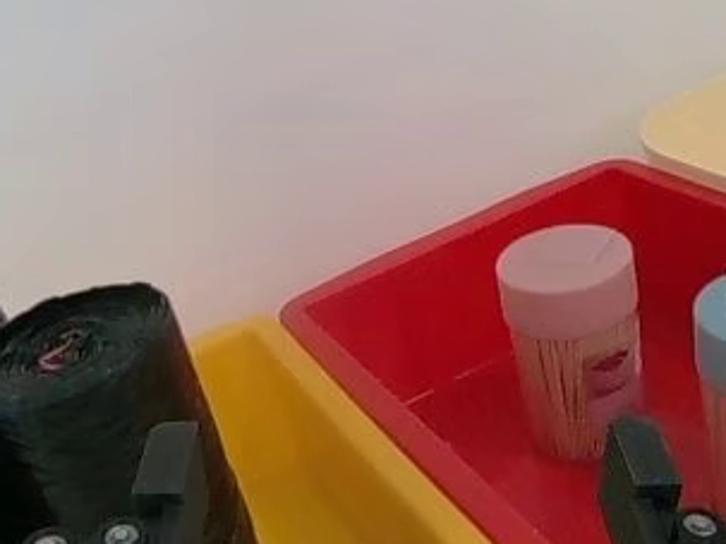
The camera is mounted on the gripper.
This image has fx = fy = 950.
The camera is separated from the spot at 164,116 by 43.5 cm.
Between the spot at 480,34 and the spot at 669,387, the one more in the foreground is the spot at 669,387.
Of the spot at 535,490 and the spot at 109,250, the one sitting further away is the spot at 109,250.
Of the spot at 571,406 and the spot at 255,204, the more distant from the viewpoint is the spot at 255,204.
